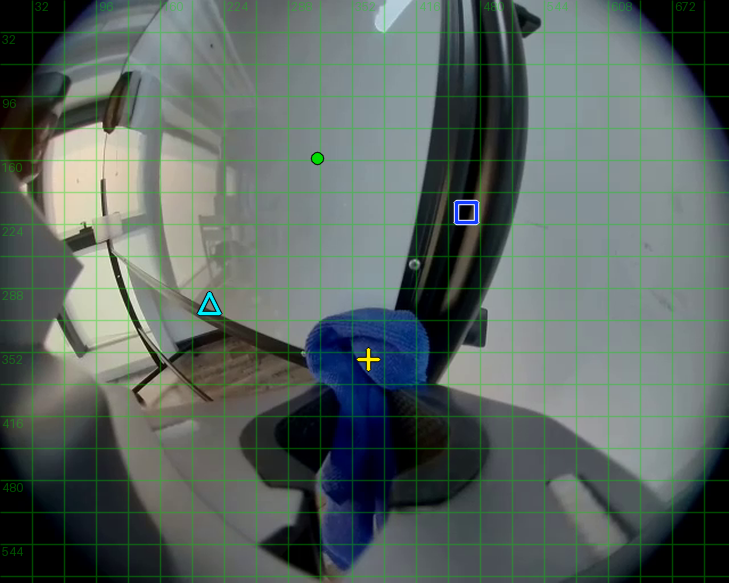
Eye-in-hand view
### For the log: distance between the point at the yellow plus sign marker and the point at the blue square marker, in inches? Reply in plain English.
Measured in 3D, the distance from the point at the yellow plus sign marker to the point at the blue square marker is 3 in.

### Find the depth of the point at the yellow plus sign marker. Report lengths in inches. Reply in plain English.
The point at the yellow plus sign marker sits 3 in from the camera.

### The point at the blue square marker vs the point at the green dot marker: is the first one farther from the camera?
No.

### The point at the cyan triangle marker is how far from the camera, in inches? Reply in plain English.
The point at the cyan triangle marker lies at roughly 7 in from the camera.

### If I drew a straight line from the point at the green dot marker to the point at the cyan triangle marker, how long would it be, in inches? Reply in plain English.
The distance of the point at the green dot marker from the point at the cyan triangle marker is about 8 in.

